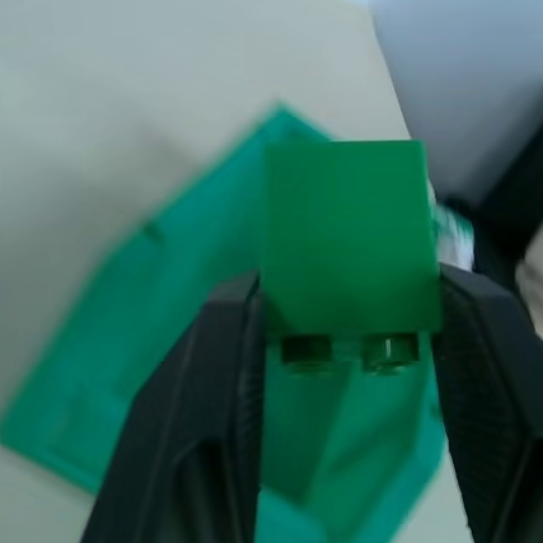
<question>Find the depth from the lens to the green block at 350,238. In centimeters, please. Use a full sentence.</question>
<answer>The estimated depth of the green block at 350,238 from the camera is 9.1 centimeters.</answer>
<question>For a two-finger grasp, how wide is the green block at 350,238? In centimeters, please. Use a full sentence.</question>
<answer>The green block at 350,238 measures 3.1 centimeters across.</answer>
